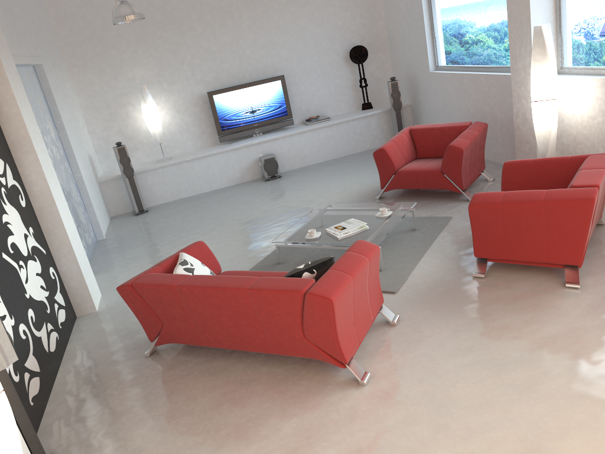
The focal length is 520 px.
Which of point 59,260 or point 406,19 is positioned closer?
point 59,260

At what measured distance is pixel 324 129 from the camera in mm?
9141

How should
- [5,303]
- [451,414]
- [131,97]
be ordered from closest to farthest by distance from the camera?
[451,414]
[5,303]
[131,97]

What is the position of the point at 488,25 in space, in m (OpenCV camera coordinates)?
(2.41, -2.60, 6.78)

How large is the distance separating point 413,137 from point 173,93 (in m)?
4.33

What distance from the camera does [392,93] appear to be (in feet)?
29.2

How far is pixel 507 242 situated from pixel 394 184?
2424mm

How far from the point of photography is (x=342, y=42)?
9374 millimetres

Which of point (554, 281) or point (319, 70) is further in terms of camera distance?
point (319, 70)

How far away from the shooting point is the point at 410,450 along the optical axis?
2812mm

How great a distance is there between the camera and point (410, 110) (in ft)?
31.0

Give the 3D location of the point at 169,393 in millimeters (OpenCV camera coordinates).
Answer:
(-945, 1184, 3731)

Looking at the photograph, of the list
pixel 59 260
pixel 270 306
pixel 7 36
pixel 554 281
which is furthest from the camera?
pixel 7 36

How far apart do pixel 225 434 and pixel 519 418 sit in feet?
5.60

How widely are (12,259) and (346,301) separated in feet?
8.57

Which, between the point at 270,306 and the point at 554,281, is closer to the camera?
the point at 270,306

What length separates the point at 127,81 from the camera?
8.69 m

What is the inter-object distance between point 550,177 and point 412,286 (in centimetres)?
160

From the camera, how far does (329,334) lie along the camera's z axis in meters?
3.28

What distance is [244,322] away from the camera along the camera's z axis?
3.56 m

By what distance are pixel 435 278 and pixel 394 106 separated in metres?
5.14

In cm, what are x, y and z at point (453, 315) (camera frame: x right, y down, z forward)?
(113, 67, 393)

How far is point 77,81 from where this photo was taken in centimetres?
851
